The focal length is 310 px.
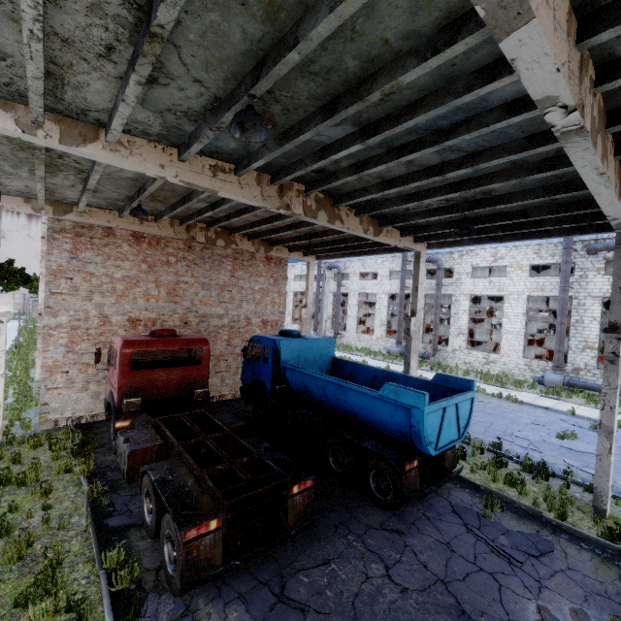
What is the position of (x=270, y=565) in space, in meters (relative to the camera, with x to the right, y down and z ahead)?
(-0.79, 5.01, 6.11)

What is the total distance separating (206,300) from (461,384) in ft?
37.4

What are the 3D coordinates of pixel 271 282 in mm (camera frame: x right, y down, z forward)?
(-2183, -1536, 17250)

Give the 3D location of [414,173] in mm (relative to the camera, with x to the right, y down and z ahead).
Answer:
(2443, -3216, 7273)

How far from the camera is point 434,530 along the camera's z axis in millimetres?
7371

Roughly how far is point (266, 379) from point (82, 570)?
7.13m

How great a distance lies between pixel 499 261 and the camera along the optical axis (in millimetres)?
26922

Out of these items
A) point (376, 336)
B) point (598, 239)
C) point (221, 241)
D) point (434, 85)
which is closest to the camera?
point (434, 85)

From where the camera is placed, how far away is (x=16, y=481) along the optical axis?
26.2 ft

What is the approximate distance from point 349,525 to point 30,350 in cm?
2609

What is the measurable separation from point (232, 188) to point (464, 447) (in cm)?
1117

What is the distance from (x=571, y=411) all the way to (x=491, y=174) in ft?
54.2

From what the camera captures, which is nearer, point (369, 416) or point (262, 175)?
point (262, 175)

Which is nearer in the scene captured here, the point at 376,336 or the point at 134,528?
the point at 134,528

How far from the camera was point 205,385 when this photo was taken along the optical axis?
439 inches

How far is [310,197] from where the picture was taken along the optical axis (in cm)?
879

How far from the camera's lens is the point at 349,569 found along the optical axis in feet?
20.1

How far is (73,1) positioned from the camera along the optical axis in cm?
317

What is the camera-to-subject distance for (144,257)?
43.0 feet

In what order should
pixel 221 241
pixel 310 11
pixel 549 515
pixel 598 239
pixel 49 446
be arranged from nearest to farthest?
pixel 310 11
pixel 549 515
pixel 49 446
pixel 221 241
pixel 598 239

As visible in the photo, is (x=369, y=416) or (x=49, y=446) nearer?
(x=369, y=416)

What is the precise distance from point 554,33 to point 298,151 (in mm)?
4628

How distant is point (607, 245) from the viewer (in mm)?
20750
